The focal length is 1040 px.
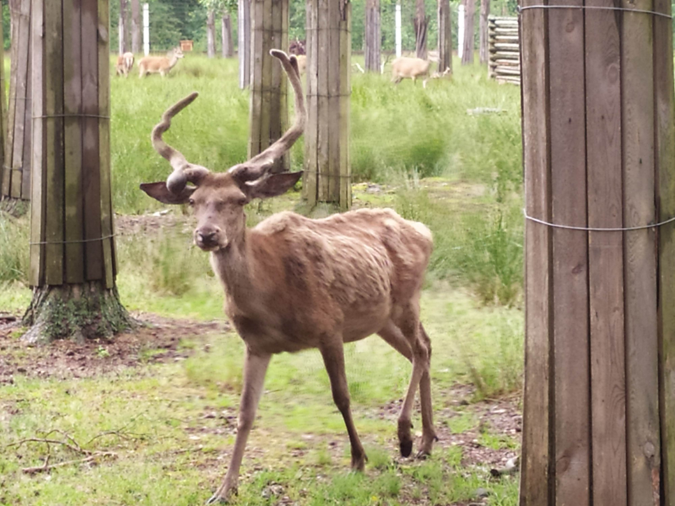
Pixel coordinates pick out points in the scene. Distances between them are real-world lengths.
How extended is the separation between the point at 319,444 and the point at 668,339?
263 cm

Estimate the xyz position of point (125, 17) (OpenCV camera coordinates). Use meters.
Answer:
(-9.89, -10.97, 48.53)

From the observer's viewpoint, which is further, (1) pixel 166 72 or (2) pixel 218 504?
(1) pixel 166 72

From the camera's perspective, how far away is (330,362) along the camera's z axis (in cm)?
559

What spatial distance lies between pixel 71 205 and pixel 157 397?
77.0 inches

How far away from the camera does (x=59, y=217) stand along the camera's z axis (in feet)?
26.4

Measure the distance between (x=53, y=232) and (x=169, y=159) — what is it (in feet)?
8.99

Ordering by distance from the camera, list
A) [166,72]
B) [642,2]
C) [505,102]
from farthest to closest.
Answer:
[166,72]
[505,102]
[642,2]

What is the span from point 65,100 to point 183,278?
241 cm

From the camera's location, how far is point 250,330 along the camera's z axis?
218 inches

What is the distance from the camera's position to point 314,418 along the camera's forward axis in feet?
21.6

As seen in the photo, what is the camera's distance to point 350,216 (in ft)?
21.2

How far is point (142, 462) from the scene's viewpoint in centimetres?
567

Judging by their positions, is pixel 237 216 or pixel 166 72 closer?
pixel 237 216

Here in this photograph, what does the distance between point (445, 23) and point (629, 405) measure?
94.5 ft

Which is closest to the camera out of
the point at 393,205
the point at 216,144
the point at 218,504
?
the point at 218,504

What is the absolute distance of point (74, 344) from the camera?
7.99 metres

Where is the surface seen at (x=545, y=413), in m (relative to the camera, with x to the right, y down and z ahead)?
(0.79, 0.61, 3.98)

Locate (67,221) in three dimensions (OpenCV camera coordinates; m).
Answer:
(-2.09, -0.25, 8.05)

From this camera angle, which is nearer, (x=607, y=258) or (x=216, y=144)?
(x=607, y=258)

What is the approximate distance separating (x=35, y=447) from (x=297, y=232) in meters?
1.92

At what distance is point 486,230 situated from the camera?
377 inches

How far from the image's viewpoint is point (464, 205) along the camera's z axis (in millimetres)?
11391
